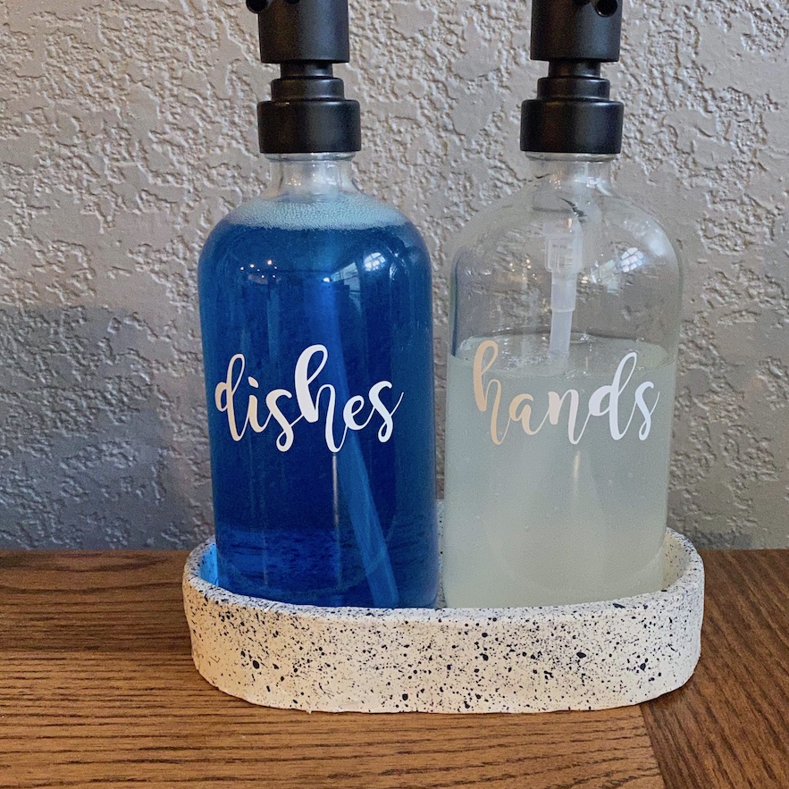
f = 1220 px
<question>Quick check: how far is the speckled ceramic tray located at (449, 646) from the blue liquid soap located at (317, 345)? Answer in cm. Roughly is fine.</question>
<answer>10 centimetres.</answer>
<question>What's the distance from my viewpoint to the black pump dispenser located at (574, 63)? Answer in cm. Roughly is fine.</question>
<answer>38 centimetres.</answer>
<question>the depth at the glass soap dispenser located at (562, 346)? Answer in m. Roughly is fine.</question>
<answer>0.41 metres.</answer>
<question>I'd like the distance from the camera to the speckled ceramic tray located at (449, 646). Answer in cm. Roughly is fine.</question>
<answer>38 centimetres.</answer>
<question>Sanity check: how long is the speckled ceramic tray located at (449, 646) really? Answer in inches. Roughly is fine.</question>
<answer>6 inches.</answer>
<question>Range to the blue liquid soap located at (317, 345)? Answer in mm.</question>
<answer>389 millimetres.</answer>
